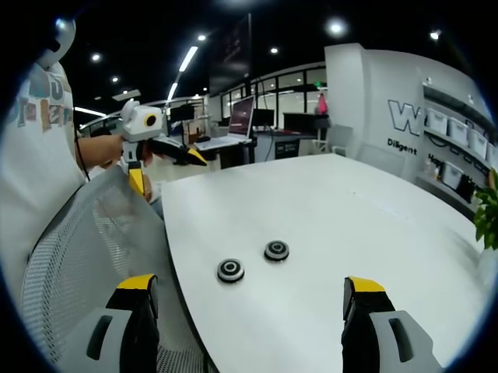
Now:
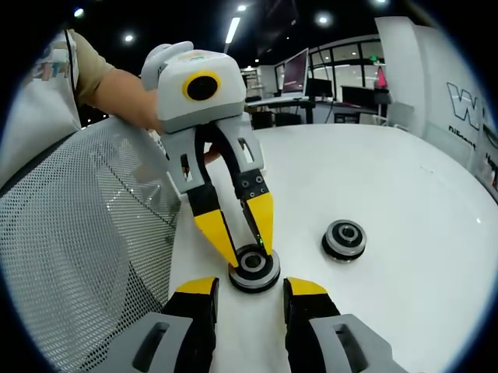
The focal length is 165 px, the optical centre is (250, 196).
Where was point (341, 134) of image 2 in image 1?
[280, 169]
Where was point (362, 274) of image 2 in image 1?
[289, 267]
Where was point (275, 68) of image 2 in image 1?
[222, 97]
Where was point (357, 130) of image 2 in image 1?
[294, 164]
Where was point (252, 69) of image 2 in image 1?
[199, 97]
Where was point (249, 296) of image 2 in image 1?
[231, 286]
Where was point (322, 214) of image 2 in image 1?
[262, 238]
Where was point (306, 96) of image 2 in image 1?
[250, 138]
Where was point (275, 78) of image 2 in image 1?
[221, 107]
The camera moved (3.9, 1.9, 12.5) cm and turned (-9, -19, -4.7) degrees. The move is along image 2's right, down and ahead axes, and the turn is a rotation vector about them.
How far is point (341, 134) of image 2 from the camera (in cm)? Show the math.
Match in image 1: (280, 169)
Lens distortion: too large to triangulate
Depth by eye ≈ 45.9 cm
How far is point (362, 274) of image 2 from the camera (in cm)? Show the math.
Match in image 1: (289, 267)
Lens distortion: too large to triangulate
Depth by eye ≈ 11.0 cm
